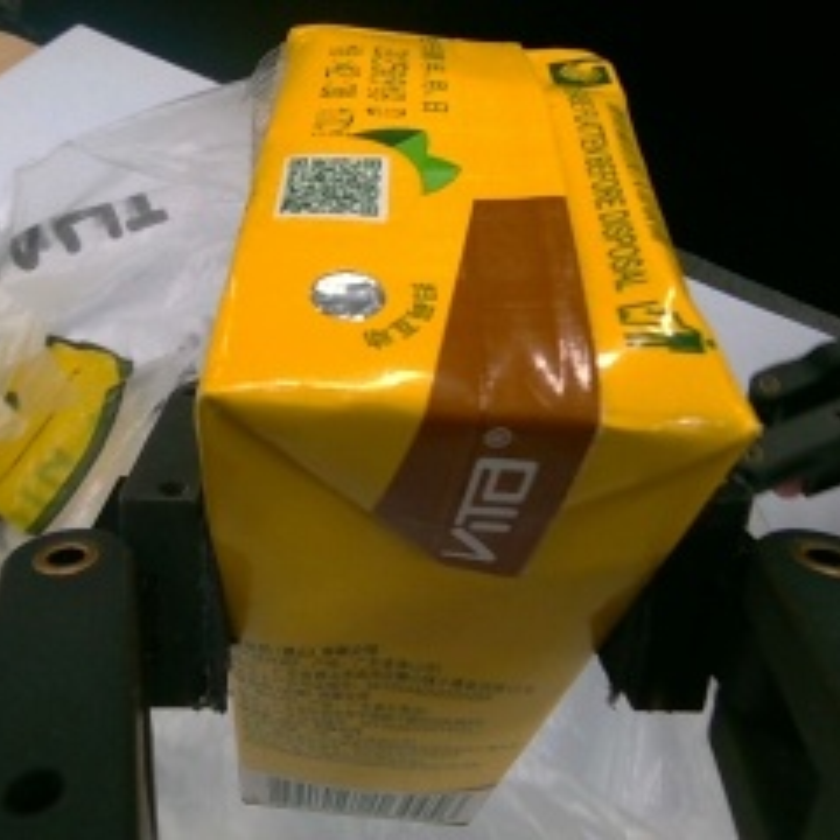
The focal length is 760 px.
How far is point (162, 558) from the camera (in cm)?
7.7
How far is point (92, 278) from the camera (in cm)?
29.9
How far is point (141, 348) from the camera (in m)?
0.291
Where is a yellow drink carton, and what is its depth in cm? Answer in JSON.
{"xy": [435, 435], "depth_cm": 6.1}
